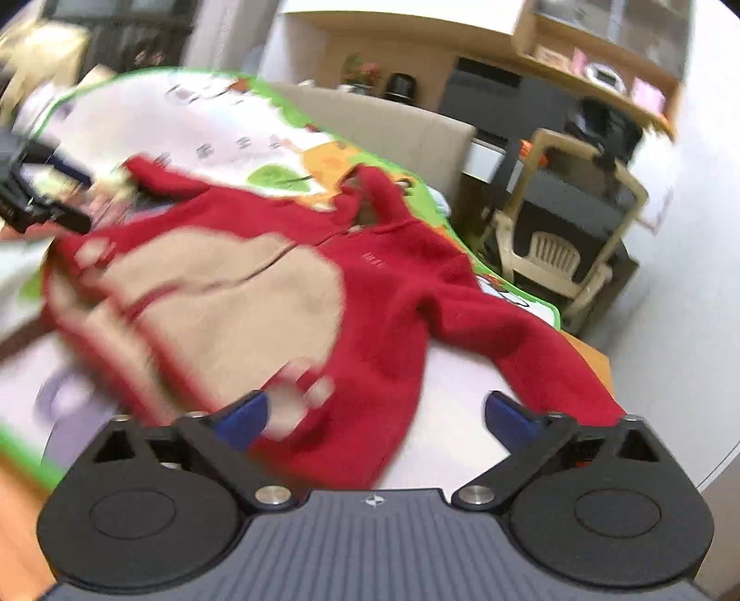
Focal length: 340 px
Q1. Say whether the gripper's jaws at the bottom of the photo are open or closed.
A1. Open, with a gap between them

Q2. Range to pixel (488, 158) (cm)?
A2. 137.8 cm

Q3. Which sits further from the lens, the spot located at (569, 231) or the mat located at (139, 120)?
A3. the spot located at (569, 231)

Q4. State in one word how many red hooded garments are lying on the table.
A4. One

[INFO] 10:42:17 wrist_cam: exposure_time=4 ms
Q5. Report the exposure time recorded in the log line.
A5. The recorded exposure time is 4 ms.

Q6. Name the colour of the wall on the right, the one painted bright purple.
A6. The wall on the right is not purple; it is white or pale grey.

